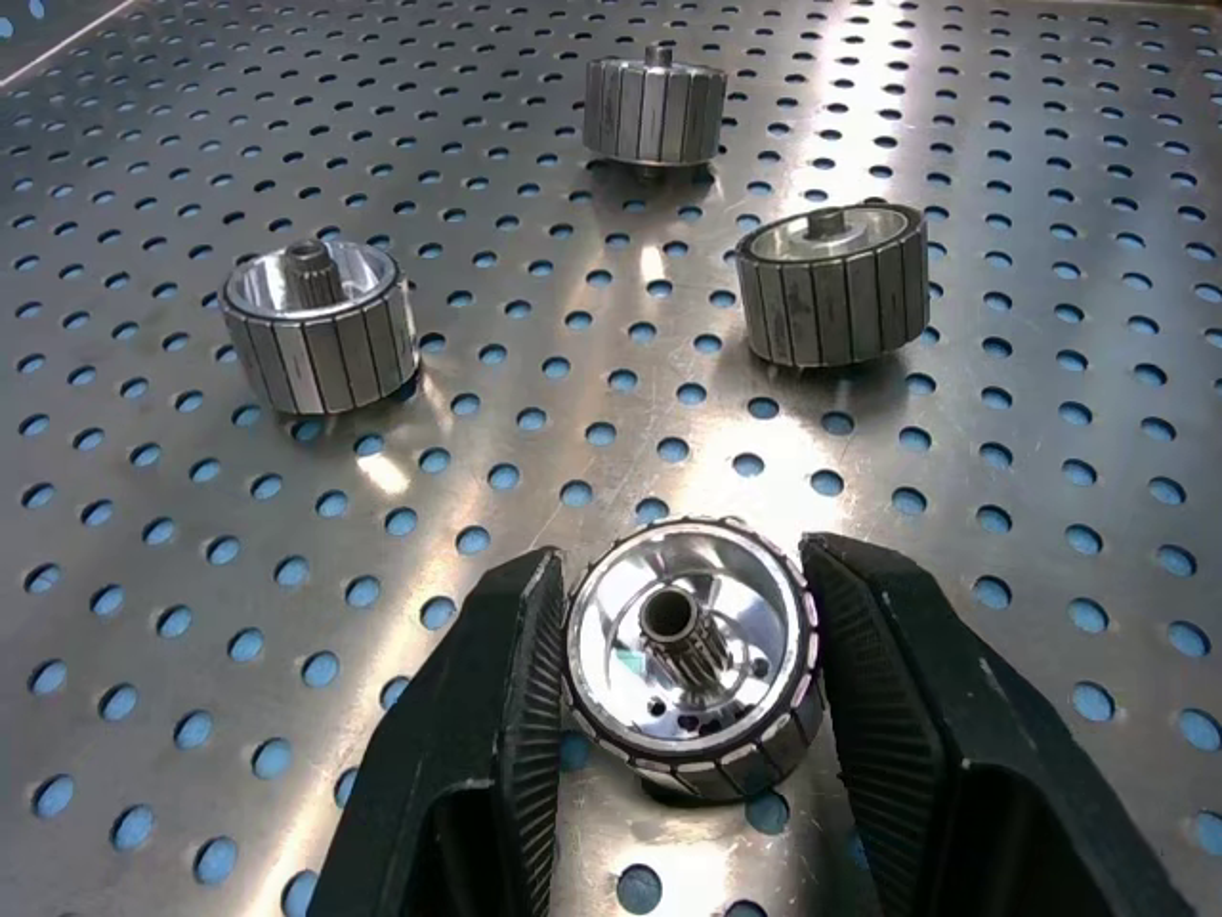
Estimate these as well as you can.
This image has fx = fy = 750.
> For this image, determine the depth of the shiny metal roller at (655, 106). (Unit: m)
It's 0.199 m away.
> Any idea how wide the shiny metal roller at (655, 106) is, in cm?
I'd estimate 3.8 cm.
